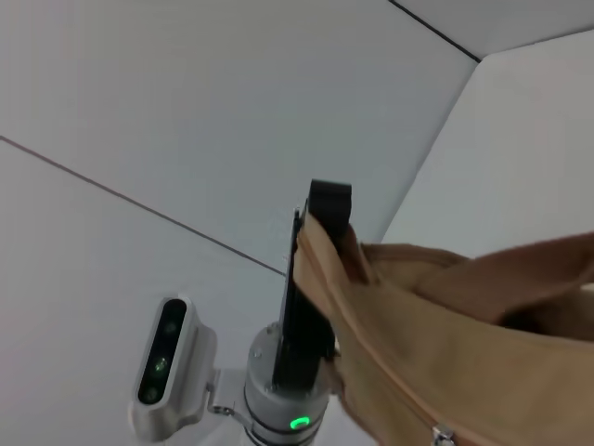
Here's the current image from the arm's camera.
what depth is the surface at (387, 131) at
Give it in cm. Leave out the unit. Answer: 80.3
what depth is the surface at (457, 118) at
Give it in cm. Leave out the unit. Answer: 77.8
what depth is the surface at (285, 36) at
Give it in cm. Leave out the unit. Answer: 75.3
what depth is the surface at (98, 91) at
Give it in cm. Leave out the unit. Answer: 71.9
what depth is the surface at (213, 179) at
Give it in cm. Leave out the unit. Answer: 76.9
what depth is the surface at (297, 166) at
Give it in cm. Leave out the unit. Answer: 78.9
